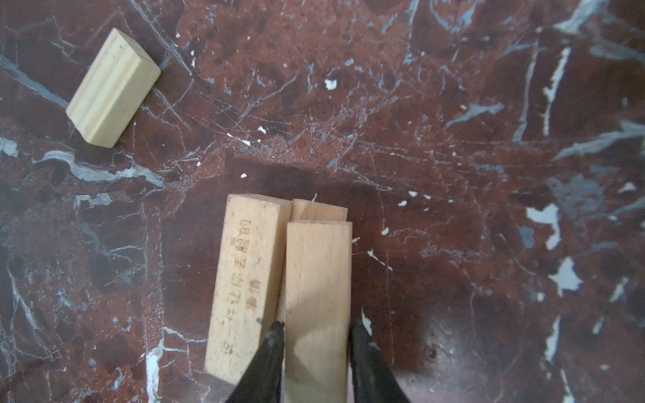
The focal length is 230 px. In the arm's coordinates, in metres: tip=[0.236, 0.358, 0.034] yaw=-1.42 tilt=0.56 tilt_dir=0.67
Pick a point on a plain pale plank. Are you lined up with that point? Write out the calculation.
Plain pale plank: pixel (317, 279)
Spot straight below the gripper: (311, 332)
Offset right in the image ≈ 0.005 m
Offset up in the image ≈ 0.024 m
Image right, in the arm's axes = (cos(yaw), sin(yaw)) = (cos(-1.42), sin(-1.42)) = (0.150, -0.989)
Image up, in the arm's axes = (-sin(yaw), cos(yaw)) = (0.989, 0.150)
Move = offset right · image right + offset up · image up = 0.005 · (0.150, -0.989) + 0.024 · (0.989, 0.150) = (0.024, -0.001) m
Goal = tip + move = (0.236, 0.358) + (0.024, -0.001) = (0.260, 0.357) m
Length of the move = √(0.024² + (-0.001)²) = 0.024 m
Lined up (within 0.02 m)? 0.024 ≥ 0.02, so no
